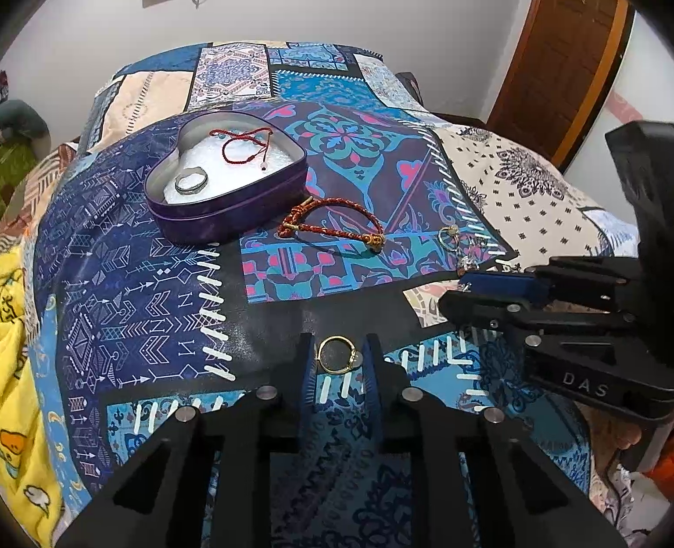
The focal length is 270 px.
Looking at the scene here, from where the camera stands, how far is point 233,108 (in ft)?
0.69

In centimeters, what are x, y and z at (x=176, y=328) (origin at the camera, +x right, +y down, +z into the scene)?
(-7.7, 2.6, 11.2)

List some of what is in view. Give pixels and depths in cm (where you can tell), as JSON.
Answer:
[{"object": "wooden door", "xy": [559, 71]}, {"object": "red string bracelet", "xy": [243, 144]}, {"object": "purple heart-shaped tin", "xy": [226, 211], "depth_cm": 13.2}, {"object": "gold ring", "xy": [335, 355]}, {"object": "yellow blanket", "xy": [16, 344]}, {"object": "silver ring", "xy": [191, 181]}]

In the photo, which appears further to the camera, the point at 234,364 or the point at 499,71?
the point at 499,71

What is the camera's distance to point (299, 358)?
0.10m

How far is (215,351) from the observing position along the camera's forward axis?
0.356ft

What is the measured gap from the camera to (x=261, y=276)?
0.14 m

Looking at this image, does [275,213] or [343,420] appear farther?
[275,213]

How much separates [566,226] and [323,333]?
0.22 metres

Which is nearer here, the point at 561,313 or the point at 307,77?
the point at 561,313

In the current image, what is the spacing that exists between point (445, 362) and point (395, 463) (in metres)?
0.06

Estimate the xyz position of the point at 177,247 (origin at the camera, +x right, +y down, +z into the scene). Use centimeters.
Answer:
(-9.6, -1.6, 14.1)

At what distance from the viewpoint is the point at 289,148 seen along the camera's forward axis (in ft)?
0.51

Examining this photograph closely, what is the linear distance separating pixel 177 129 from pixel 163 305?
166 mm

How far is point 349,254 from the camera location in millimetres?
162

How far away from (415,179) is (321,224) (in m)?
0.10

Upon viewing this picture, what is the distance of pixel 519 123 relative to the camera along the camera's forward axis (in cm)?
137.7

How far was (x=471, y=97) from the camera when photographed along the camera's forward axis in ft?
5.08
